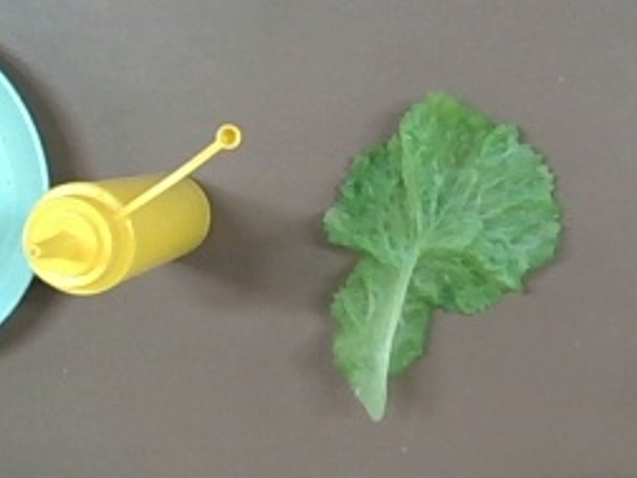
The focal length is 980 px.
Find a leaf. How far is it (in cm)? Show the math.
Pixel: (448, 213)
Endpoints: (335, 318), (525, 145)
Apparent span = sqrt((525 - 335)^2 + (318 - 145)^2) = 257 px
Real span ≈ 14.0 cm
Distance = focal length * real span / apparent span = 980 * 14.0 / 257 = 53.4 cm
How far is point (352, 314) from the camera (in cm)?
53.5
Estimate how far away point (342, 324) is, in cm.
53.6
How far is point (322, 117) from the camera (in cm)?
53.9
